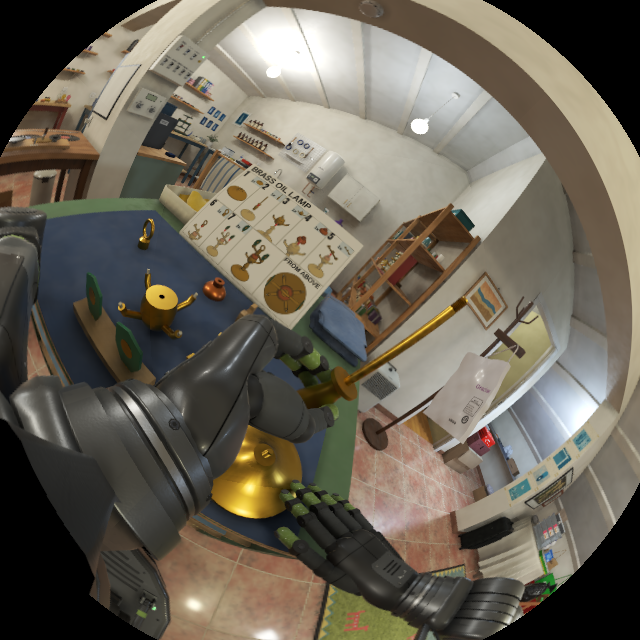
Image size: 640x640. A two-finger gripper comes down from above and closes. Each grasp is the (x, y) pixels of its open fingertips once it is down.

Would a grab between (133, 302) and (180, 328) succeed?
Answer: Yes

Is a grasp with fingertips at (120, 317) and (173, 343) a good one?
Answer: No

